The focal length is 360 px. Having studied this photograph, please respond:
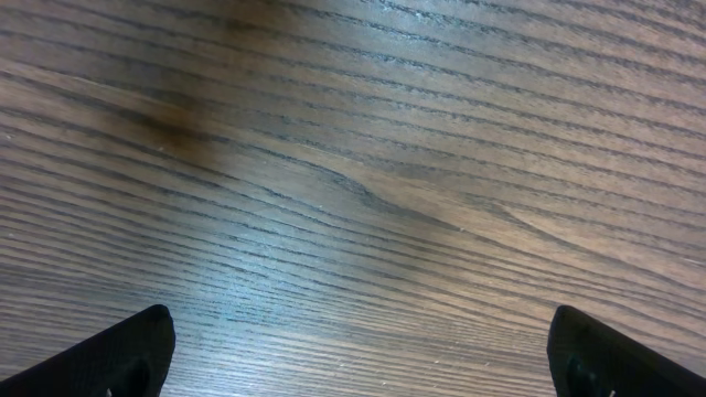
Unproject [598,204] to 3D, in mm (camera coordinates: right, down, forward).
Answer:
(103, 2, 149)

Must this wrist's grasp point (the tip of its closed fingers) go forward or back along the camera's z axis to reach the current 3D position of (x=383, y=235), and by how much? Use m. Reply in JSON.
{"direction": "forward", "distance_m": 0.047}

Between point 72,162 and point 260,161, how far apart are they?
6.0 centimetres

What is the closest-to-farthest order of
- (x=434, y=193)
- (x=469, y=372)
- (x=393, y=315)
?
(x=434, y=193) → (x=393, y=315) → (x=469, y=372)

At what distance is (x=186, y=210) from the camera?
0.127m

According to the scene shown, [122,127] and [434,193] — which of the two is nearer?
[122,127]

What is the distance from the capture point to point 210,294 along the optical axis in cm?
14.3

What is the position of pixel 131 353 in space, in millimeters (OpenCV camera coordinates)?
(-46, 32, 74)

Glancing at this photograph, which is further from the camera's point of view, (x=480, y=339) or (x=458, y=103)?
(x=480, y=339)

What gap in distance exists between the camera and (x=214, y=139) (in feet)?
0.387

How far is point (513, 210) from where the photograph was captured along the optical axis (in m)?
0.145

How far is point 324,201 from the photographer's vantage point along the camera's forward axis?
5.23 inches

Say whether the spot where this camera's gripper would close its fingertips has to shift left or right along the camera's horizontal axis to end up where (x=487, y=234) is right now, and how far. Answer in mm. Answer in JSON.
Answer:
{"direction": "right", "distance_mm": 56}

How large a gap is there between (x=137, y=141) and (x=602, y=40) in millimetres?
159

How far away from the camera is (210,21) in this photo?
0.340 feet

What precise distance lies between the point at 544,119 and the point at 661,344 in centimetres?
16.1

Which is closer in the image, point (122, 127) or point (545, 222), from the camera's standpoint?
point (122, 127)

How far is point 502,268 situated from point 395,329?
5.5 centimetres

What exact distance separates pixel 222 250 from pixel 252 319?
0.035 metres

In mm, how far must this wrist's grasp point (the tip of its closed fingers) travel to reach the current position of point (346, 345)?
77

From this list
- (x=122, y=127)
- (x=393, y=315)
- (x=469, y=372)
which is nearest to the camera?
(x=122, y=127)

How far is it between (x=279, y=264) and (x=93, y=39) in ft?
0.307

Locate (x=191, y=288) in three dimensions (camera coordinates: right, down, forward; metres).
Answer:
(-0.064, 0.035, 0.141)

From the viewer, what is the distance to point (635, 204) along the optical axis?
15.2 centimetres

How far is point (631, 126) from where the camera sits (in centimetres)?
13.6

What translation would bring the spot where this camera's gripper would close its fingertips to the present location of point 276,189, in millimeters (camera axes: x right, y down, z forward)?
(-27, -37, 33)

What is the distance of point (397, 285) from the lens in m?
0.154
